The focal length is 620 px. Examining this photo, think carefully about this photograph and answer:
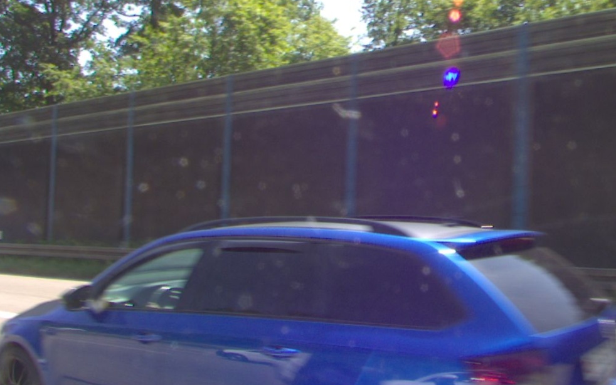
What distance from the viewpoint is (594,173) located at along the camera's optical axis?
10.2 metres

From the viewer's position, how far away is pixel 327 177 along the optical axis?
557 inches

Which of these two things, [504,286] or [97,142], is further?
[97,142]

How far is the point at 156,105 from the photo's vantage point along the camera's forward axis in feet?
60.5

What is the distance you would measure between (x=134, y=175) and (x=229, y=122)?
13.0 feet

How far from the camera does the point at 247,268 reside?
3340mm

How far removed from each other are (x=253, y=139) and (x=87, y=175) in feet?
23.2

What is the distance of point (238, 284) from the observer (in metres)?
3.11

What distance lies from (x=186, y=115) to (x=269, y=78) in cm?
310

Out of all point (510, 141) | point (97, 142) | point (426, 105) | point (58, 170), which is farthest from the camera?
point (58, 170)

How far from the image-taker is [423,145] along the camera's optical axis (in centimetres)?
1252

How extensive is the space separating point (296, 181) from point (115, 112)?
24.9ft

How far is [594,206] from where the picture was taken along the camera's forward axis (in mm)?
10126

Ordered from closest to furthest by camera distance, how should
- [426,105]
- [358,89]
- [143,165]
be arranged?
[426,105], [358,89], [143,165]

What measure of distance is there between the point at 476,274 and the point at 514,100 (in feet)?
31.3

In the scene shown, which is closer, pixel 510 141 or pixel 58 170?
pixel 510 141

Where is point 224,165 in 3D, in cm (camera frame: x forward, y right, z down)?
(1643, -207, -66)

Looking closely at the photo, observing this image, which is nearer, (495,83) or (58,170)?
(495,83)

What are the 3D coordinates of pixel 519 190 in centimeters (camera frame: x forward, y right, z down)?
(1113, 396, -3)

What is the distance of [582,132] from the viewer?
10360 mm

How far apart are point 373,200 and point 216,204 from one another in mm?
4918

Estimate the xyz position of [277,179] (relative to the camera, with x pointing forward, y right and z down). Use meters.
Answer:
(15.14, -0.68, -0.29)

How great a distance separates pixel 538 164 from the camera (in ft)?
35.6
